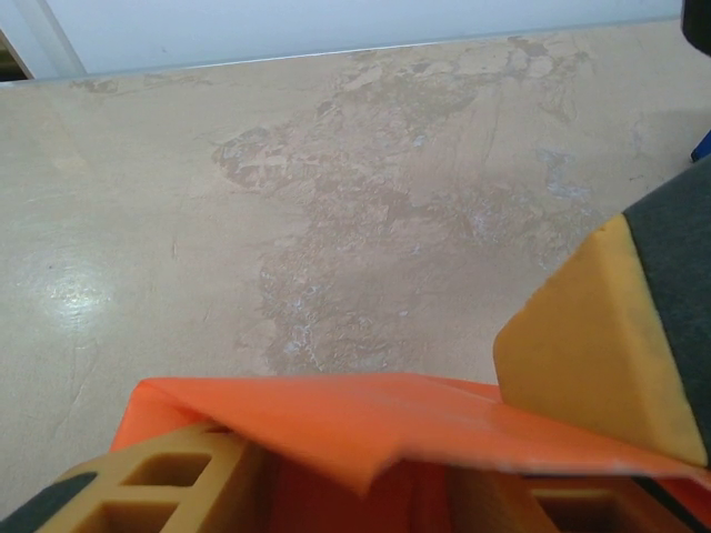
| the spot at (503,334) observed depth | 8.9 centimetres |
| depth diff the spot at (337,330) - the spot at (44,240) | -5.1 centimetres |
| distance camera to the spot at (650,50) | 44.6 centimetres |
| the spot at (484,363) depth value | 25.8 centimetres |
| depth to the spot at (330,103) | 41.1 centimetres |
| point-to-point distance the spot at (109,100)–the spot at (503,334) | 46.8 centimetres |
